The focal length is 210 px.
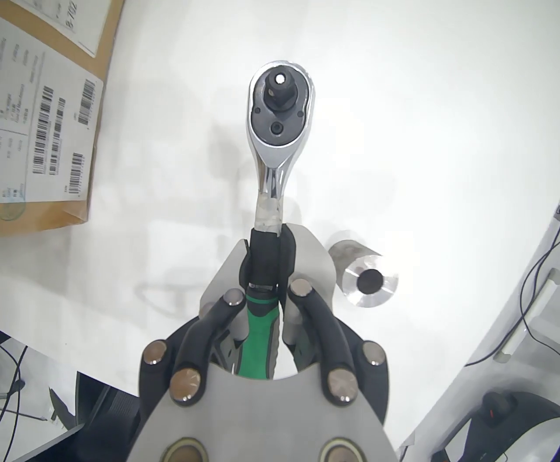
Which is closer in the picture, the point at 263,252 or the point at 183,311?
the point at 263,252

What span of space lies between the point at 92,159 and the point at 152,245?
0.094 meters

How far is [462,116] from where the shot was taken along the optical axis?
0.164m

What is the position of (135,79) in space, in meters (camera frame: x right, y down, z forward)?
(-0.118, -0.125, 0.167)

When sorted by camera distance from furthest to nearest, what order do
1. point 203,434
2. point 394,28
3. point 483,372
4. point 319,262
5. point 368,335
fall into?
point 483,372
point 368,335
point 394,28
point 319,262
point 203,434

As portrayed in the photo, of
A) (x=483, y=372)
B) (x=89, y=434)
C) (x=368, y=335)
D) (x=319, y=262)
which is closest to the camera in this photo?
(x=319, y=262)

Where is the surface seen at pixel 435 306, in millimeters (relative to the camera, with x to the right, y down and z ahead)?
(153, 75, 196)

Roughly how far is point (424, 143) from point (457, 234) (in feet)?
0.286

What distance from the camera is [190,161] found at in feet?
0.587

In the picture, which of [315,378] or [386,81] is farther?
[386,81]

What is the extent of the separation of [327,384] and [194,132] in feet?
0.619

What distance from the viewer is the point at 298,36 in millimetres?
157

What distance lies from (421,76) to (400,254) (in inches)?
5.89

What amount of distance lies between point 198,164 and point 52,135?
0.102 meters

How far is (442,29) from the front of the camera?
5.95 inches

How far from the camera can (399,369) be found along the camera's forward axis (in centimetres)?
21.0

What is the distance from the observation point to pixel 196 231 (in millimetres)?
191

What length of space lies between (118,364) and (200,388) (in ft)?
0.815

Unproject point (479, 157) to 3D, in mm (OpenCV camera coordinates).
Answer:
(176, -61, 170)

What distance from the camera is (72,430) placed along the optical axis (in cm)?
44.5

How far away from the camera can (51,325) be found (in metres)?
0.216

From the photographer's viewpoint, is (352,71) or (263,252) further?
(352,71)

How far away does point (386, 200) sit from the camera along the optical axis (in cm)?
17.9
